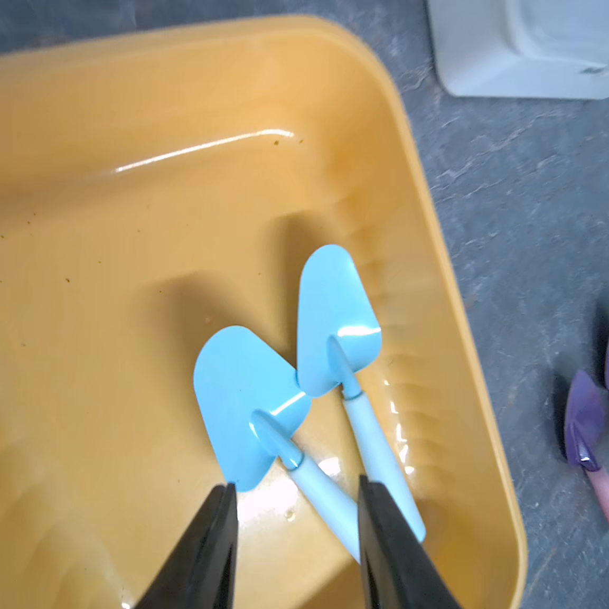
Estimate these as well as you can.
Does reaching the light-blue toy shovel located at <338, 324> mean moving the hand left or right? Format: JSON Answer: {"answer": "right"}
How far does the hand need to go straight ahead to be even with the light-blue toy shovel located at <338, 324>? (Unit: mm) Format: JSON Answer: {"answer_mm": 150}
